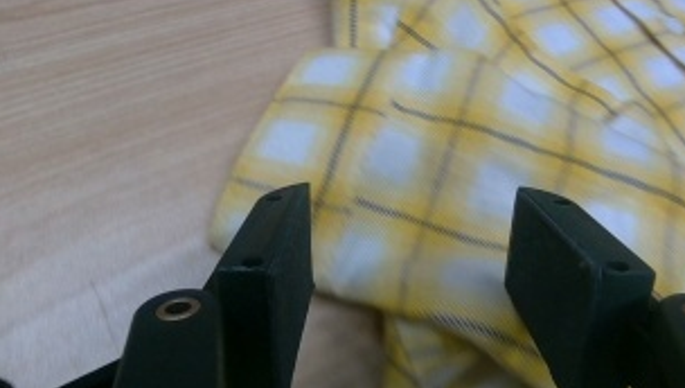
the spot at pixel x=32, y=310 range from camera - 4.9 in
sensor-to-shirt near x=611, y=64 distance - 7.0 in
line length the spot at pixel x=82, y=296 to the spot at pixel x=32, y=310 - 0.5 in
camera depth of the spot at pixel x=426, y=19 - 7.0 in
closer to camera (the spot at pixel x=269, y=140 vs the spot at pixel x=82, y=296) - The spot at pixel x=82, y=296
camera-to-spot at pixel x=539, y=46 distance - 7.1 in
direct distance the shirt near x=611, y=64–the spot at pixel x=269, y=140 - 5.1 in
